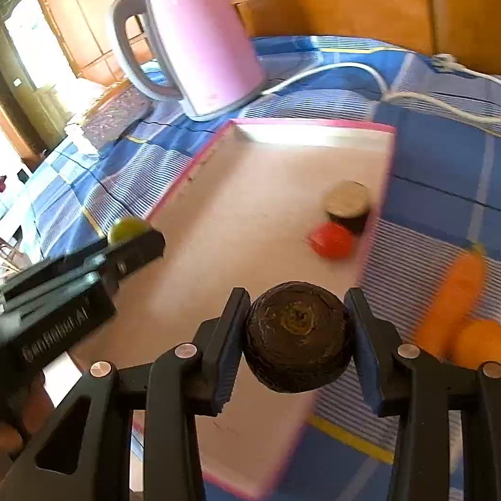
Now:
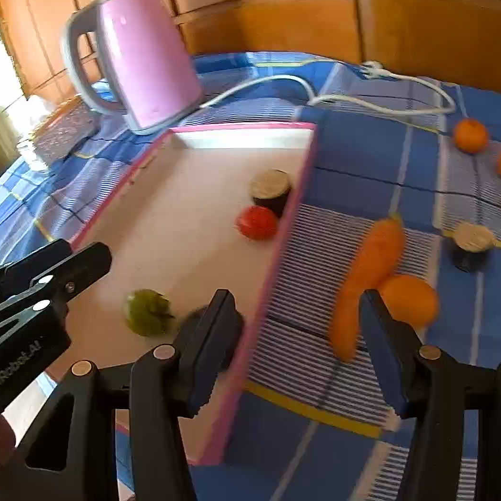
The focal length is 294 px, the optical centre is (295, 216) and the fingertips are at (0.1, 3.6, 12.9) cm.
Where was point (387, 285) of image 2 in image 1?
[466, 325]
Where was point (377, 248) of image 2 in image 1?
[461, 286]
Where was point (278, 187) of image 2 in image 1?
[356, 204]
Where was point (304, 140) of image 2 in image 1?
[381, 144]
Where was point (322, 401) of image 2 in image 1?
[385, 439]
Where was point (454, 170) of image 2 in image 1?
out of view
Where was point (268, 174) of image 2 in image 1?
[345, 186]
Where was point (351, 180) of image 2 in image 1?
[430, 194]
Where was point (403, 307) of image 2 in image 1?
[478, 349]
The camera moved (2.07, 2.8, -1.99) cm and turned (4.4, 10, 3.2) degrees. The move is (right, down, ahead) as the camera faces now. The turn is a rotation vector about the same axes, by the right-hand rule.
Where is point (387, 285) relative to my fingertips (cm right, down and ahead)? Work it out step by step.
In image 1: (466, 325)
Lens distortion: too large to triangulate
Depth by eye ~ 16.0 cm
Right of the camera ~ 5.3 cm
Down from the camera ~ 4.0 cm
Offset = (right, down, depth) - fingertips = (5.3, 4.0, 16.0) - (0.1, 3.6, 12.9) = (5.2, 0.4, 3.1) cm
Between the fingers? no
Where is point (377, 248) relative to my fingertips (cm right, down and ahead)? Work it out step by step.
In image 1: (461, 286)
Lens distortion: too large to triangulate
Depth by eye ~ 18.0 cm
Right of the camera ~ 5.2 cm
Down from the camera ~ 2.0 cm
Offset = (right, down, depth) - fingertips = (5.2, 2.0, 18.0) - (0.1, 3.6, 12.9) = (5.1, -1.6, 5.1) cm
Between the fingers? no
